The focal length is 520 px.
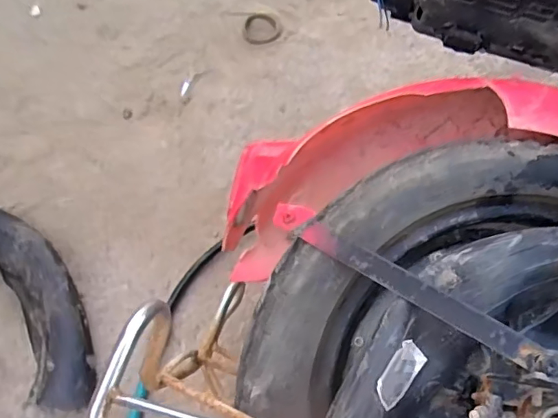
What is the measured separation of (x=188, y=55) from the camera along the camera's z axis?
2.412 ft

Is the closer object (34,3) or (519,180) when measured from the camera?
(519,180)

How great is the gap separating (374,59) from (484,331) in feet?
1.652

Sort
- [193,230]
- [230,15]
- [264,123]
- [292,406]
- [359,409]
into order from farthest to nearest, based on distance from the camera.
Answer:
[230,15] > [264,123] > [193,230] > [292,406] > [359,409]

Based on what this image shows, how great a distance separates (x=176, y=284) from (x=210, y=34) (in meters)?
0.361

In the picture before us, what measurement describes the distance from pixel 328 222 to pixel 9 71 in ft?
1.953

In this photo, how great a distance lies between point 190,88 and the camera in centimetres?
71.4

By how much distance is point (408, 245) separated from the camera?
1.133 feet

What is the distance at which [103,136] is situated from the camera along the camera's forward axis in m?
0.699

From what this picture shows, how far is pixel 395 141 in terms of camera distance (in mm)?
464

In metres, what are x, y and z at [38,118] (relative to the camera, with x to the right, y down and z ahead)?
(-0.313, -0.118, 0.731)

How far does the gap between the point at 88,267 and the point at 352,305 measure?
38.2 cm

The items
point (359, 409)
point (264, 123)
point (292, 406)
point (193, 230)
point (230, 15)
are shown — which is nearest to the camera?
point (359, 409)

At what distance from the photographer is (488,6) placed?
0.405 meters

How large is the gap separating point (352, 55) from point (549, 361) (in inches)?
20.77

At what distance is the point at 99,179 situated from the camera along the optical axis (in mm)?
664

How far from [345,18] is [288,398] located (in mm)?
574

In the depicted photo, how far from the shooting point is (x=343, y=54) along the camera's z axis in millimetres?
712

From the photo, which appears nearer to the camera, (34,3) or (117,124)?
(117,124)

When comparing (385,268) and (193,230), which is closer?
(385,268)

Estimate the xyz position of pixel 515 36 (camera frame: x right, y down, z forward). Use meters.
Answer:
(0.200, -0.146, 0.427)

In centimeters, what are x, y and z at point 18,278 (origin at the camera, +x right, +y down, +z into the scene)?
(-28.0, 7.6, 60.3)

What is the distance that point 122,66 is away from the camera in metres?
0.734
